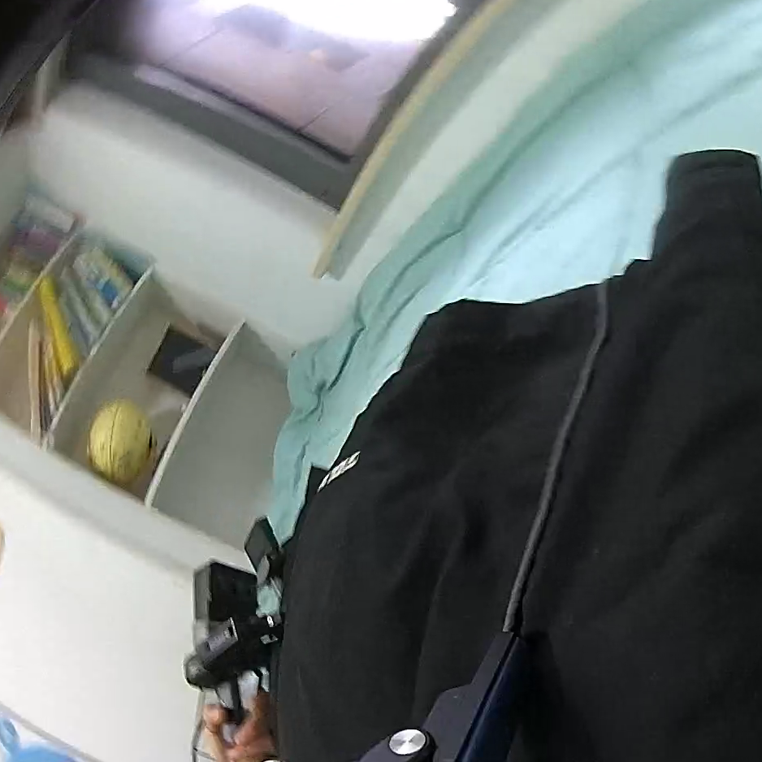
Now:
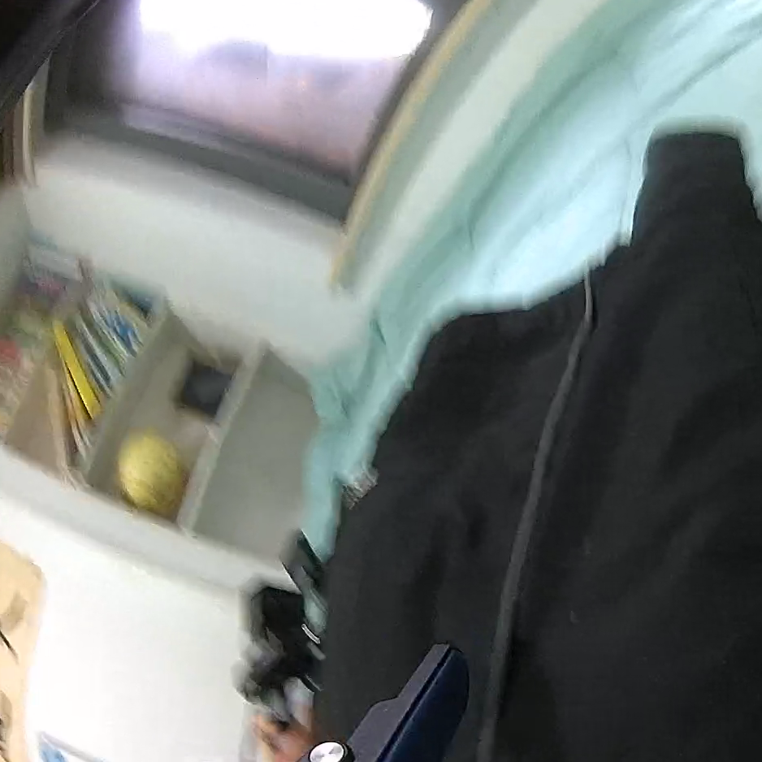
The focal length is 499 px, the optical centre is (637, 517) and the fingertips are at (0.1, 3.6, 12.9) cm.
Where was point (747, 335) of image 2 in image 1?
[761, 358]
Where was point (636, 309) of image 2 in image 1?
[653, 325]
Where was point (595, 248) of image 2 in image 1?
[597, 258]
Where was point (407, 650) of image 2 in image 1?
[391, 645]
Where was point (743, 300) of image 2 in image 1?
[759, 324]
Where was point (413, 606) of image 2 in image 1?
[400, 602]
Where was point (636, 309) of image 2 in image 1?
[653, 324]
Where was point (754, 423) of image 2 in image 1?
out of view
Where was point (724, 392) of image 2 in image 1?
[728, 408]
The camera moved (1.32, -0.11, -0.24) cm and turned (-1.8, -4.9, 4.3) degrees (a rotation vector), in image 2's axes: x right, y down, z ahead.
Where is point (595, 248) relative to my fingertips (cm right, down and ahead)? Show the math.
Same point in image 1: (597, 258)
Lens distortion: noticeable, but triangulation still works here
With the camera's turn undone = (597, 258) rotated by (1.8, 4.9, -4.3) degrees = (619, 241)
Disparity in x = 619 − 595 = 24 px
Pixels from centre = 619 − 637 = -18 px
Depth = (focal length × move right − pixels from centre × move ahead) / disparity = (499 × 1.32 − (-18) × (-0.24)) / 24 = (658.68 − 4.32) / 24 = 654.36 / 24 = 27.3 cm
Right of the camera ≈ -2.6 cm
Down from the camera ≈ -16.5 cm
Offset = (right, down, depth) − fingertips = (-2.6, -16.5, 27.3) − (0.1, 3.6, 12.9) = (-2.7, -20.1, 14.4) cm
Would the fingertips close on that exact spot? no
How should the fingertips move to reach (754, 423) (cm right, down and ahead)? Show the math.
Same point in image 1: out of view, so can't triangulate
Depth by eye ≈ 11.2 cm
Right of the camera = (x − centre x) × depth / focal length = (754 − 637) × 11.2 / 499 = 2.6 cm
Down from the camera = (y − centre y) × depth / focal length = (423 − 517) × 11.2 / 499 = -2.1 cm
Offset = (right, down, depth) − fingertips = (2.6, -2.1, 11.2) − (0.1, 3.6, 12.9) = (2.5, -5.7, -1.7) cm
Would the fingertips close on that exact spot? no
